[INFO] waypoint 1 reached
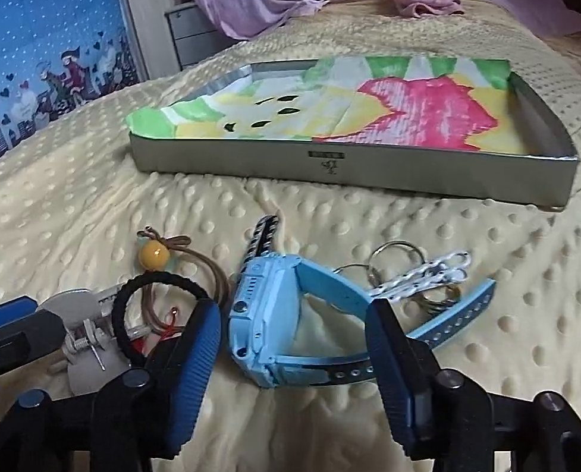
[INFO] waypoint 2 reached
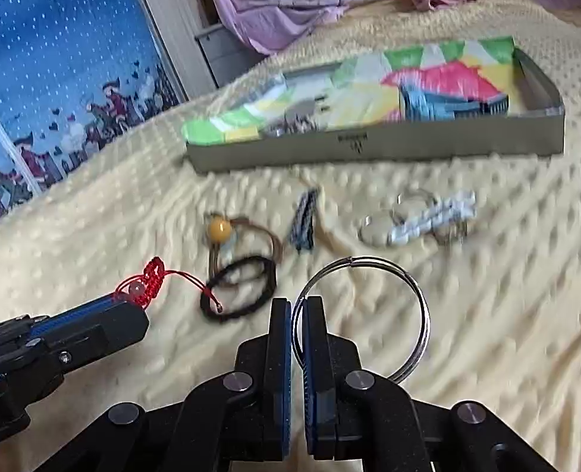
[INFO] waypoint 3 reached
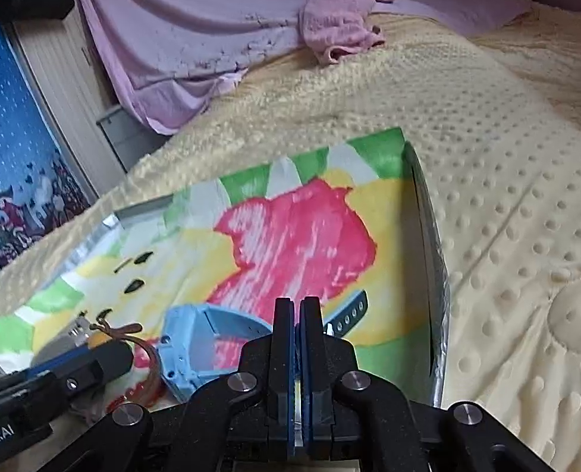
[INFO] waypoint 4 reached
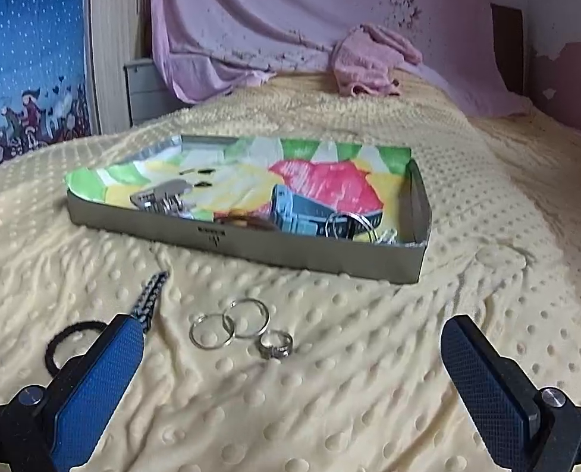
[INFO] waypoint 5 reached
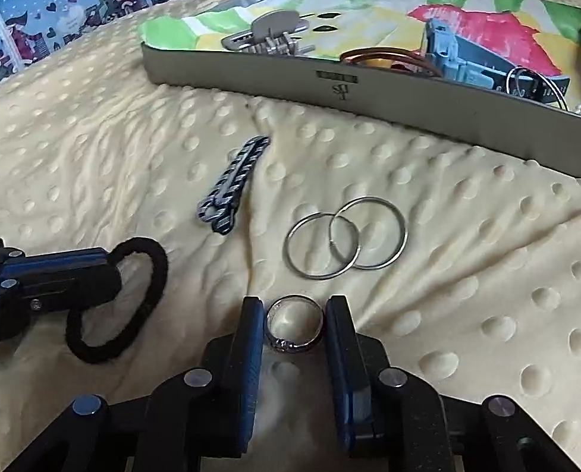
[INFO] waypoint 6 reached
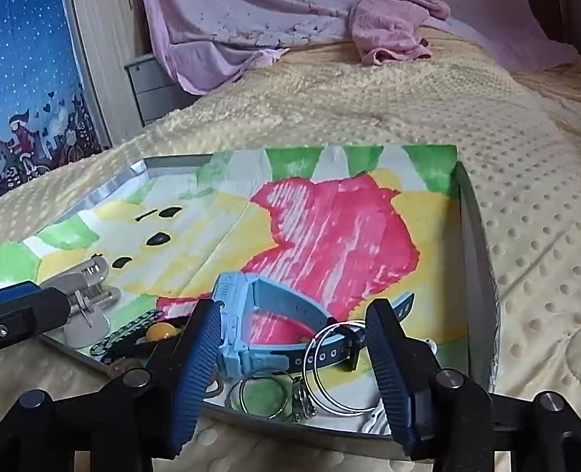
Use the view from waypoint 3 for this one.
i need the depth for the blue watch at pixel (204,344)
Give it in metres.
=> 0.178 m
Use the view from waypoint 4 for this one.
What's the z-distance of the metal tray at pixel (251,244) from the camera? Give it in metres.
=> 0.279 m
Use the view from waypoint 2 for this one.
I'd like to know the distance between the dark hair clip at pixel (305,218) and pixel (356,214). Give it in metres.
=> 0.034 m
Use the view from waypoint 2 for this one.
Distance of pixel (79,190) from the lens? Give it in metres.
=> 0.358 m
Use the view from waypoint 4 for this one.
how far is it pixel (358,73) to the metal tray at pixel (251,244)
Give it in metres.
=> 1.068 m
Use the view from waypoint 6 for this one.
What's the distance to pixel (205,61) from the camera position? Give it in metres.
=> 1.217 m
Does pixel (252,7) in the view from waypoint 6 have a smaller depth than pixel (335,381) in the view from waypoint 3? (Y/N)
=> N
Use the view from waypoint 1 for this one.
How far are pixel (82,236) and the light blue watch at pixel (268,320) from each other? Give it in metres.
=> 0.169 m
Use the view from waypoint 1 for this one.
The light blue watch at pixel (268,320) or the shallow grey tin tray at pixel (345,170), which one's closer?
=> The light blue watch
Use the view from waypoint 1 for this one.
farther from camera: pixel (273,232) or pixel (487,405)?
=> Pixel (273,232)
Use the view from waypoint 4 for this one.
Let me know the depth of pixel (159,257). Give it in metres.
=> 0.277 m
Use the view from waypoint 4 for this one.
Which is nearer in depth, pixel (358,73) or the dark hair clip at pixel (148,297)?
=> The dark hair clip at pixel (148,297)
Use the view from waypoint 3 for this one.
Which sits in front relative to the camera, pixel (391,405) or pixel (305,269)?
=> Pixel (391,405)
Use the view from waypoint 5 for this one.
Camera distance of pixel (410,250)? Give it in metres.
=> 0.126 m
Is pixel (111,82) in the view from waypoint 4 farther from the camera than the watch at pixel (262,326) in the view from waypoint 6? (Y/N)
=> Y
